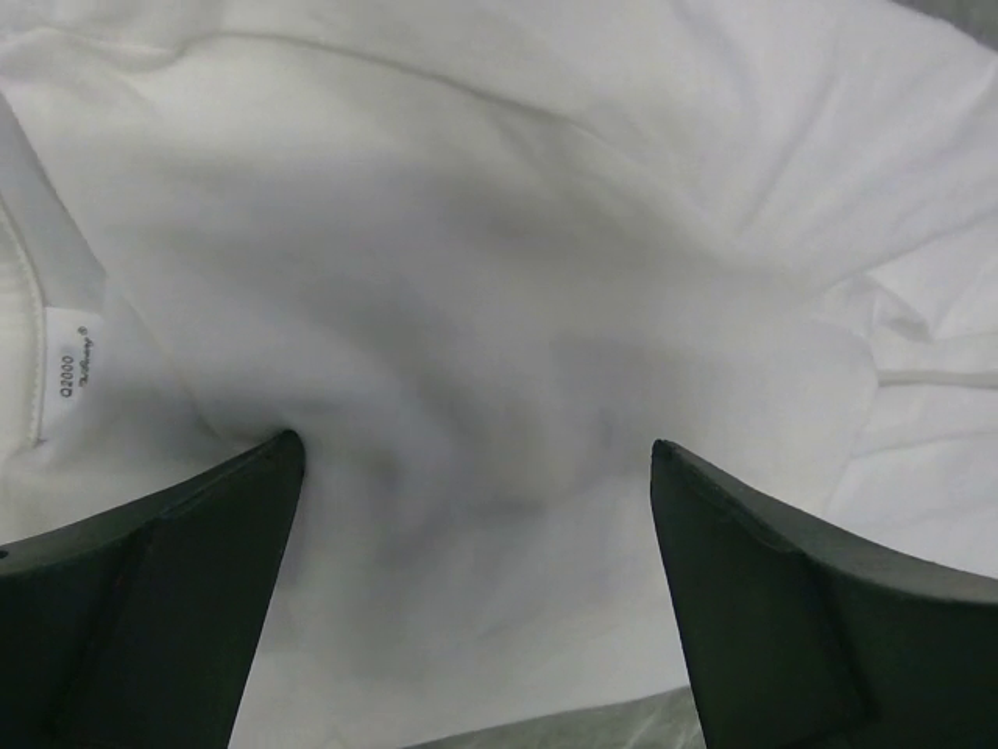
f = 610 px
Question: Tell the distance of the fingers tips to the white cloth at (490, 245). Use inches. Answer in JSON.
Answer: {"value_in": 2.1}

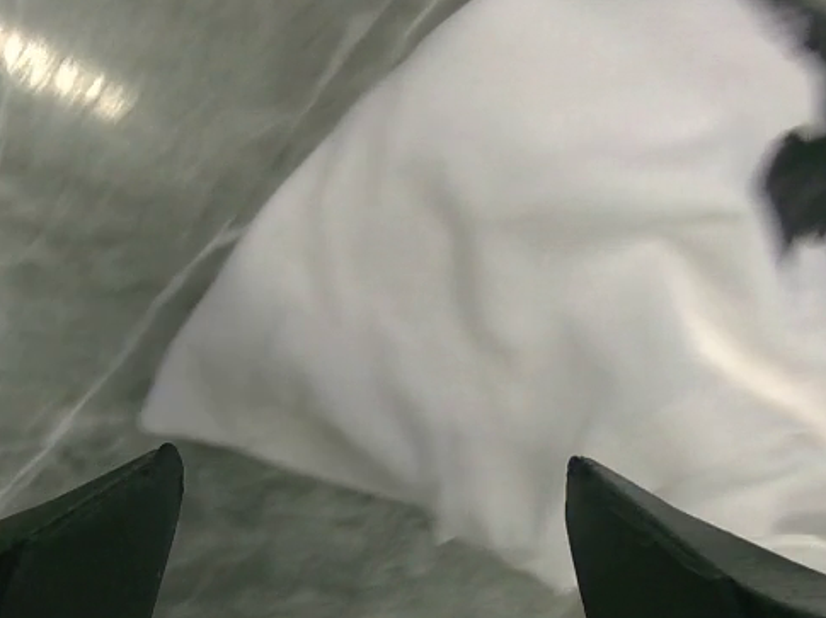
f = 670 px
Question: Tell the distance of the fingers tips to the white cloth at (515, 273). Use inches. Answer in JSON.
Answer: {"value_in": 3.5}

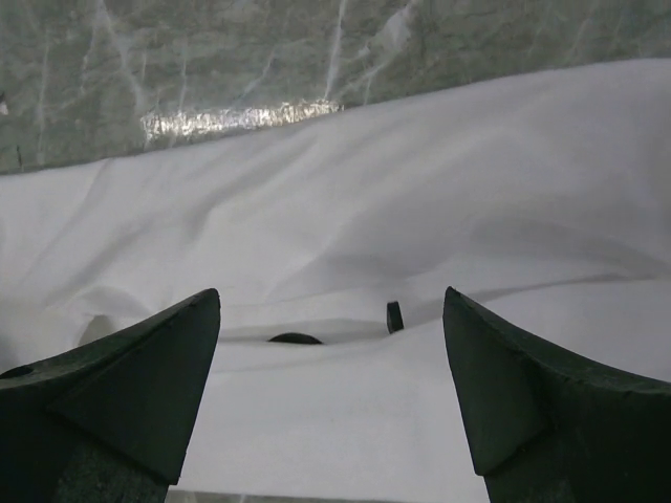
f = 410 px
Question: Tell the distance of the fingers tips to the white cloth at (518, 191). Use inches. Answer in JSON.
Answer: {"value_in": 4.4}

